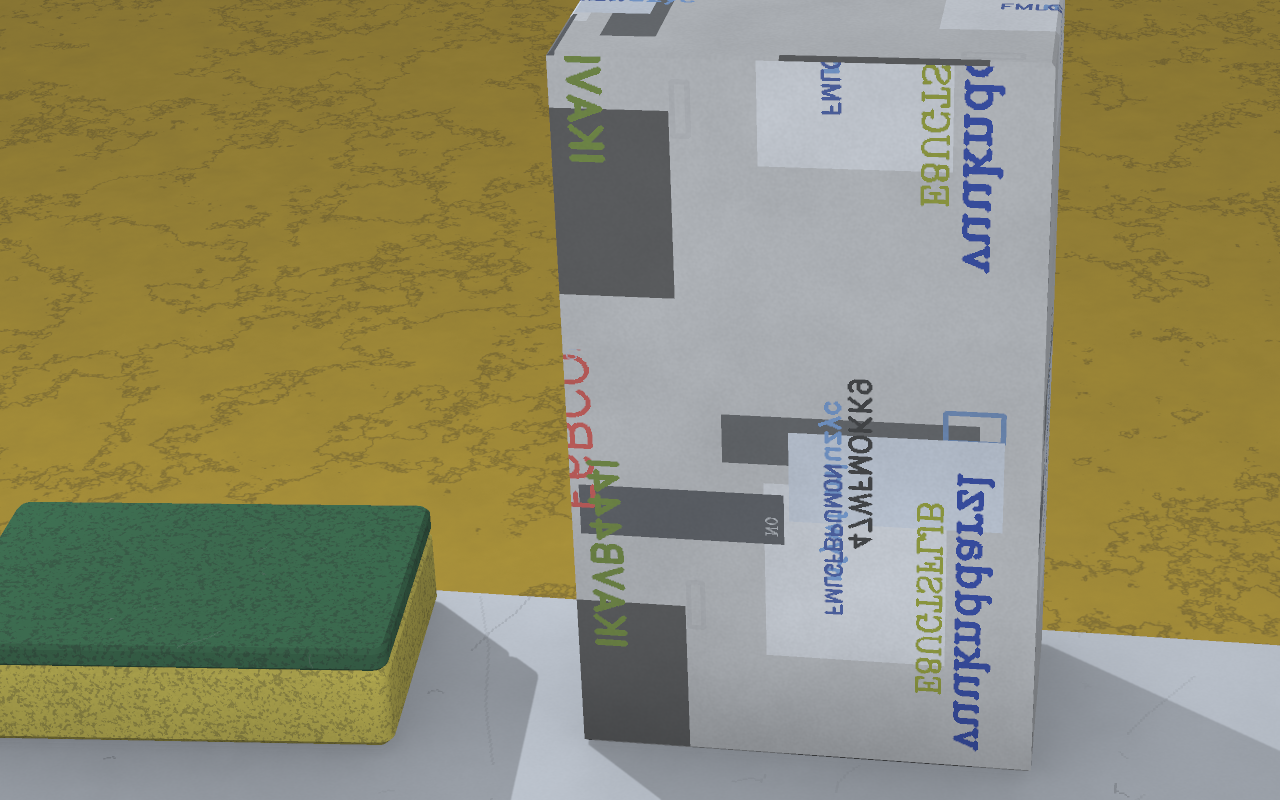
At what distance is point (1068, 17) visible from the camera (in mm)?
3296

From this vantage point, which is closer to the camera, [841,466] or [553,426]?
[841,466]

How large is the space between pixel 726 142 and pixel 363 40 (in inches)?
111.28

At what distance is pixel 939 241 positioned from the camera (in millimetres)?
547

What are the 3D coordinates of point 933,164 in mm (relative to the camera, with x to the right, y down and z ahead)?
(60, -48, 539)

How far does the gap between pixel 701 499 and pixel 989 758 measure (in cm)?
9.1

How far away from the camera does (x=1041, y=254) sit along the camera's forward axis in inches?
21.42

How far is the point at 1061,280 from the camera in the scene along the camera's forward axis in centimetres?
258.9

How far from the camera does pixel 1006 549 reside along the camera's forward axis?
577 mm

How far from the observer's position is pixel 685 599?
1.960 ft

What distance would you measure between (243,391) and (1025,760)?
6.215 feet

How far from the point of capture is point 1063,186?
2.804m

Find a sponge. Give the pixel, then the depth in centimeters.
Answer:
[212, 621], 62.2 centimeters

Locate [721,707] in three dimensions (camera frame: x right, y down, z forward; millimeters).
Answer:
(19, 71, 609)

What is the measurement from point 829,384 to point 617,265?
5.2cm

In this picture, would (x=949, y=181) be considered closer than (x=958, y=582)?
Yes

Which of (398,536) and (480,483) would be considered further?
(480,483)

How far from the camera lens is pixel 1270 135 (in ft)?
9.558
